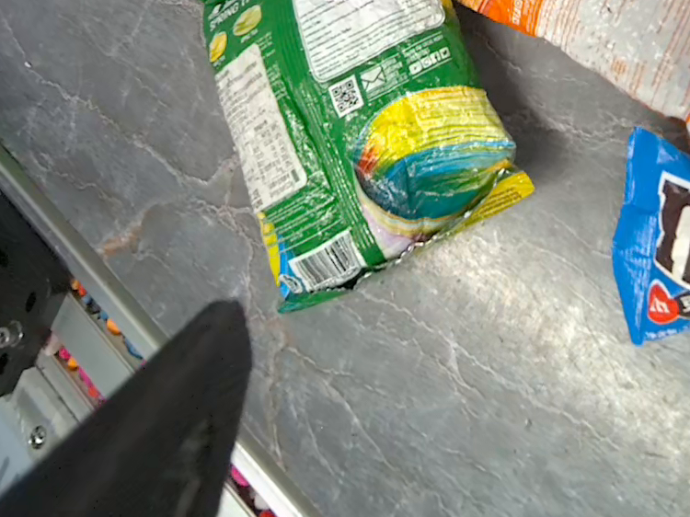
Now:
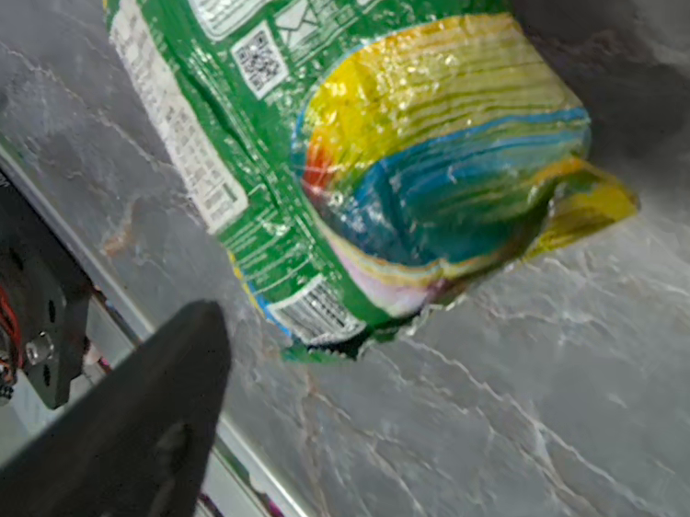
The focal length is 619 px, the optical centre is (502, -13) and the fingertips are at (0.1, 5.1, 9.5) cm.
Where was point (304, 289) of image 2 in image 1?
[328, 241]
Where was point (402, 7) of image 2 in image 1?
[434, 78]
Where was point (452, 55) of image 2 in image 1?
[455, 105]
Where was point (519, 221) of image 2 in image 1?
[475, 193]
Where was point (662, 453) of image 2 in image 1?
[526, 349]
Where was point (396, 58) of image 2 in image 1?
[426, 103]
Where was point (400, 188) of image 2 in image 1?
[413, 173]
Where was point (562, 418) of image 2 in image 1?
[471, 337]
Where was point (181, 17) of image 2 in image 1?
[299, 67]
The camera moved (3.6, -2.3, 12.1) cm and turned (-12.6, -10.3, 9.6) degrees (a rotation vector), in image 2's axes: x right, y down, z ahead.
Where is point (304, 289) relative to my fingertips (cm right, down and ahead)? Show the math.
In image 1: (328, 241)
Lens distortion: small
With the camera's turn undone = (328, 241) rotated by (12.6, 10.3, -9.6) degrees = (480, 102)
Disparity in y = 102 − 289 = -187 px
Pixels from centre = 102 − (-13) = 115 px
Depth = (focal length × move down − pixels from centre × move ahead) / disparity = (619 × (-2.3) − 115 × 12.1) / (-187) = (-1423.7 − 1391.5) / (-187) = -2815.2 / (-187) = 15.1 cm
Right of the camera ≈ -4.8 cm
Down from the camera ≈ 6.8 cm
From the fingertips = (right, down, depth) − fingertips = (-4.8, 6.8, 15.1) − (0.1, 5.1, 9.5) = (-4.9, 1.7, 5.6) cm
Between the fingers? no
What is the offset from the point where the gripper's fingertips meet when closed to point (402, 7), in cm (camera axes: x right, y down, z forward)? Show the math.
In image 1: (434, 78)
Lens distortion: small
With the camera's turn undone = (434, 78) rotated by (12.6, 10.3, -9.6) degrees = (550, -58)
Disparity in x = 550 − 402 = 148 px
Pixels from centre = 550 − 502 = 48 px
Depth = (focal length × move right − pixels from centre × move ahead) / disparity = (619 × 3.6 − 48 × 12.1) / 148 = (2228.4 − 580.8) / 148 = 1647.6 / 148 = 11.1 cm
Right of the camera = (x − centre x) × depth / focal length = (402 − 502) × 11.1 / 619 = -1.8 cm
Down from the camera = (y − centre y) × depth / focal length = (7 − (-13)) × 11.1 / 619 = 0.4 cm
From the fingertips = (right, down, depth) − fingertips = (-1.8, 0.4, 11.1) − (0.1, 5.1, 9.5) = (-1.9, -4.7, 1.6) cm
Between the fingers? no
